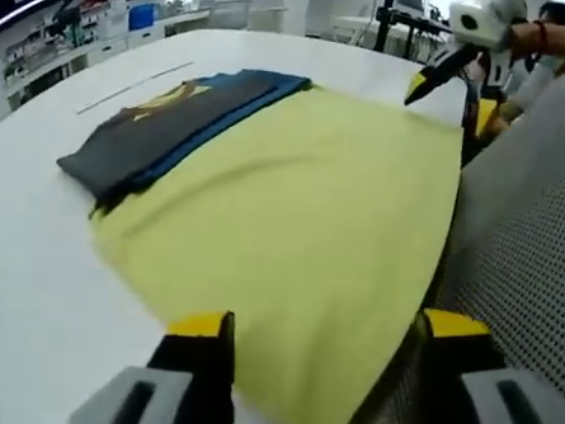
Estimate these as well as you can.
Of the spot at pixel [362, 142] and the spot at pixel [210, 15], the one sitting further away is the spot at pixel [210, 15].
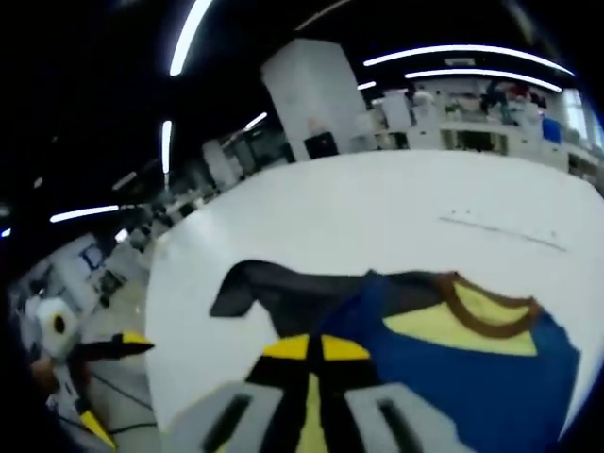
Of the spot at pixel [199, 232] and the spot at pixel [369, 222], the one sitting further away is the spot at pixel [199, 232].
